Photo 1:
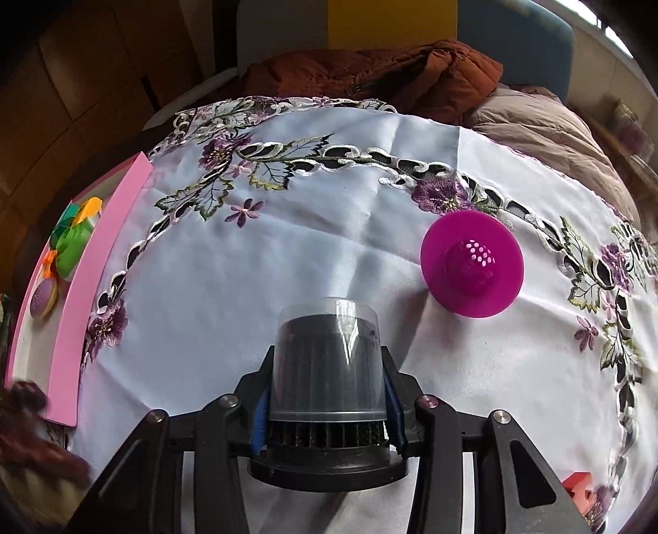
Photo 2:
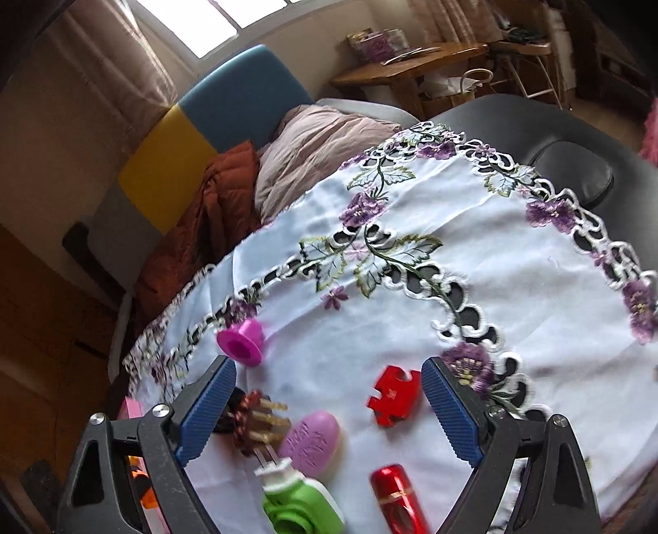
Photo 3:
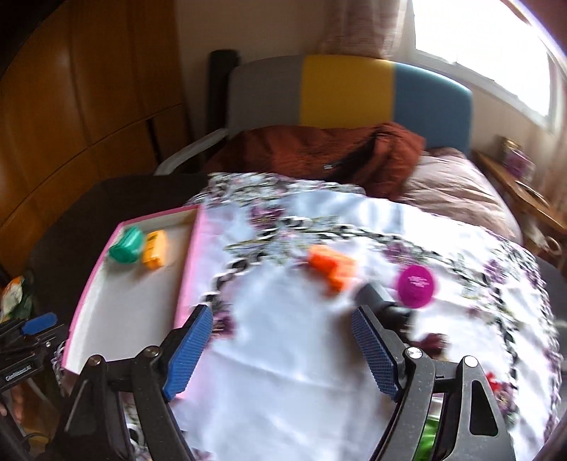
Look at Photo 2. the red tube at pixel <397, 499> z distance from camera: 11.4 centimetres
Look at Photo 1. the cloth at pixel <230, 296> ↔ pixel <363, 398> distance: 9.7 centimetres
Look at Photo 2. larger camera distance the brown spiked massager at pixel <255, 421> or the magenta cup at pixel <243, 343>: The magenta cup
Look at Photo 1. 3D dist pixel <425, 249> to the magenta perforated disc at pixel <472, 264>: 2.6 centimetres
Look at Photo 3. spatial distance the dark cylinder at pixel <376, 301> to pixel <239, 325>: 14.5 centimetres
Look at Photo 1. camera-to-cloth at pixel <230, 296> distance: 13.9 centimetres
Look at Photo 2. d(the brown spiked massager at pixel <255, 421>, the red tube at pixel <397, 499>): 12.4 centimetres
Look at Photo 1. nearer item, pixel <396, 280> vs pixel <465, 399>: Pixel <465, 399>
